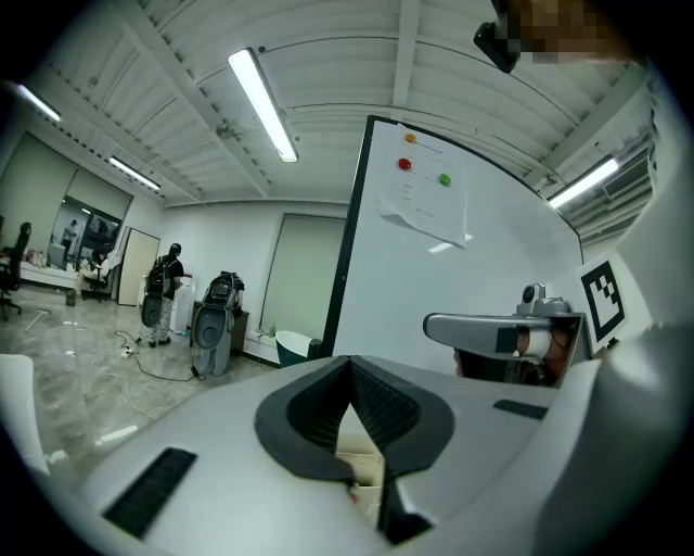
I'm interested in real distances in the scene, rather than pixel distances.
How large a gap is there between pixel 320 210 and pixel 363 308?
2.751m

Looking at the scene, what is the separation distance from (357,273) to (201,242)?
3869mm

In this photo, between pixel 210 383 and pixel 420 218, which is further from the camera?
pixel 210 383

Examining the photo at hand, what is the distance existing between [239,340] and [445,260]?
2954 millimetres

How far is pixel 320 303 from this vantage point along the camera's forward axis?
8.202 ft

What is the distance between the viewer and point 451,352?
269 mm

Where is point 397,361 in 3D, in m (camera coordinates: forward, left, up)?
(0.263, -0.087, -0.147)

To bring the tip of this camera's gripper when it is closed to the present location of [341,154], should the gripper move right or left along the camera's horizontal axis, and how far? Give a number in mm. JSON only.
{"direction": "left", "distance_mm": 88}

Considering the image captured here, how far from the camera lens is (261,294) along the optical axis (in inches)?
99.33

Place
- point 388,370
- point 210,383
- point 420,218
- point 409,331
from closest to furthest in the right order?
point 388,370, point 409,331, point 420,218, point 210,383

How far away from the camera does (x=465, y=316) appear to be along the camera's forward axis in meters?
0.114

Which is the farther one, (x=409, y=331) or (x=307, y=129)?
(x=307, y=129)

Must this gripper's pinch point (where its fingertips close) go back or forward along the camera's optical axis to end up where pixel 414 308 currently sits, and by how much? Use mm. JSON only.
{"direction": "forward", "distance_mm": 166}

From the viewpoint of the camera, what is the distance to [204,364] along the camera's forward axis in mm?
1358

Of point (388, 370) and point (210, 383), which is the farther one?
point (210, 383)

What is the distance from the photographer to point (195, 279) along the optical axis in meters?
2.519

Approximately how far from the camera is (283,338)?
6.014 ft

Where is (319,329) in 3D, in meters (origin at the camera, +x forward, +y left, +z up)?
(2.444, 0.437, -0.803)

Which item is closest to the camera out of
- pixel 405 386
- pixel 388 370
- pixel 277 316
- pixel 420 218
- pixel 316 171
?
pixel 405 386

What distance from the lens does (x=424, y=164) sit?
0.321m

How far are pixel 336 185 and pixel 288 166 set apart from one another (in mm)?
751

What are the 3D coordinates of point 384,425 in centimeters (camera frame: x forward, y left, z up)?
(6.3, -1.8, -7.2)

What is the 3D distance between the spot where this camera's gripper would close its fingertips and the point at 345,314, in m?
0.160

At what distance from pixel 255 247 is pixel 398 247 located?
9.655 ft

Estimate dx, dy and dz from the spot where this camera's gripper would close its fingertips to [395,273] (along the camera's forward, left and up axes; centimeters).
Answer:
(17.3, -7.6, 6.1)

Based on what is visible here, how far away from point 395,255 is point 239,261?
3.074m

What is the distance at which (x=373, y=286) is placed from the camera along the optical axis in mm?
278
